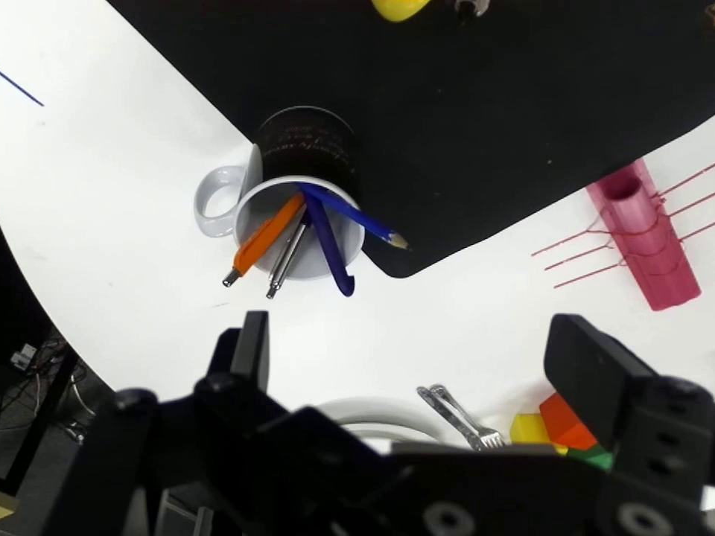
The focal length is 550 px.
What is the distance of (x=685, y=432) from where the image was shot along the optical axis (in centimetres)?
9.9

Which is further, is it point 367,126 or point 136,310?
point 136,310

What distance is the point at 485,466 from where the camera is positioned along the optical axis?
0.096m

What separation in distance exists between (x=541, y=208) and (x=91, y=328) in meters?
0.474

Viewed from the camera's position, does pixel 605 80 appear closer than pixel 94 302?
Yes

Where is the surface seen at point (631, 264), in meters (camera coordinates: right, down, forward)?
(0.247, -0.003, 0.510)

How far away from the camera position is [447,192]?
45.6 cm

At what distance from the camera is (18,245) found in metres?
0.497

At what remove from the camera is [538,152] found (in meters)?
0.431

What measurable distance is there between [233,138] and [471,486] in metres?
0.376

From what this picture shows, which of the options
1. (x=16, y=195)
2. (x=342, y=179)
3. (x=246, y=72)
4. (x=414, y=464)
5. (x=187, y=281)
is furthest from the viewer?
(x=187, y=281)

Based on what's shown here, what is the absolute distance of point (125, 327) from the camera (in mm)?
573

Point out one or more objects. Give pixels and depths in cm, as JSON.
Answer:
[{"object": "dark mug", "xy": [305, 141], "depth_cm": 35.6}, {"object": "orange pen", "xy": [269, 235], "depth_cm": 35.4}]

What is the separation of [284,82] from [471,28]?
0.435 ft

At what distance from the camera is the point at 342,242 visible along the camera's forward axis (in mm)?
368

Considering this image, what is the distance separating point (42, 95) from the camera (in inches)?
15.50

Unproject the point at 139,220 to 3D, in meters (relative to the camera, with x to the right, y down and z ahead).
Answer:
(-0.198, -0.043, 0.476)

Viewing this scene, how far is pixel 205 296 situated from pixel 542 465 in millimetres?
481
